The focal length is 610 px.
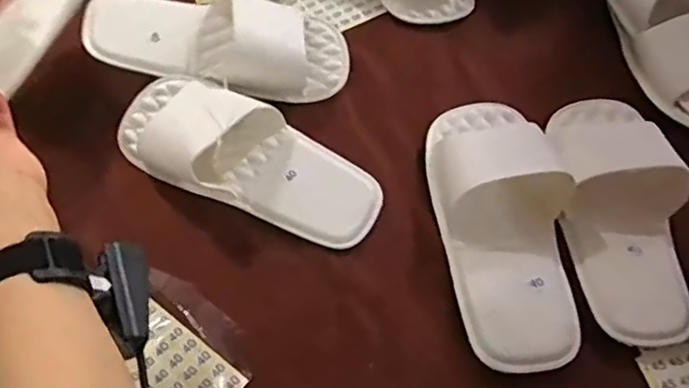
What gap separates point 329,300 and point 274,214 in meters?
0.087

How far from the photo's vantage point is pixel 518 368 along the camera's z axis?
1.393 feet

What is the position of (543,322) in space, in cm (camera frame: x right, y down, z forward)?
(14.3, 9.3, 43.9)

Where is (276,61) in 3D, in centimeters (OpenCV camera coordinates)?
(-6.2, -12.0, 55.3)

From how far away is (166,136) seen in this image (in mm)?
470

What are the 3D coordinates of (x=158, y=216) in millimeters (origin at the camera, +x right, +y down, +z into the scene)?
(-153, 19, 495)

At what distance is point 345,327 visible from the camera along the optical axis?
0.434 metres

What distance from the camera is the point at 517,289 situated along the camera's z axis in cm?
44.9

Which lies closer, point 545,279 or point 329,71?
point 545,279

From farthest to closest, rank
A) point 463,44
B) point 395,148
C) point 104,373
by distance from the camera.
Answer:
point 463,44 > point 395,148 > point 104,373

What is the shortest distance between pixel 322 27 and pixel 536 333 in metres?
0.342

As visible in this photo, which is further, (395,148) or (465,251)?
(395,148)

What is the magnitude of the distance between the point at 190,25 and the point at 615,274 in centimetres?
41.9

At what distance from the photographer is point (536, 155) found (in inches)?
19.89

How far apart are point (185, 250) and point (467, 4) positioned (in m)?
0.382

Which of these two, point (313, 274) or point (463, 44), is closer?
point (313, 274)

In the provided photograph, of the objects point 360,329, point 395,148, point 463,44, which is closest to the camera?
point 360,329

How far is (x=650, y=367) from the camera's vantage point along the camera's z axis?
17.11 inches

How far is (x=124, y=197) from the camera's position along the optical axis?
19.86 inches

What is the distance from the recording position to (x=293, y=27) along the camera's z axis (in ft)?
1.842

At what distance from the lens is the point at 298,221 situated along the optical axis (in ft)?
1.598

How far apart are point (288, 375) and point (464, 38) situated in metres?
0.375

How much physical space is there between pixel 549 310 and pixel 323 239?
17.7 cm
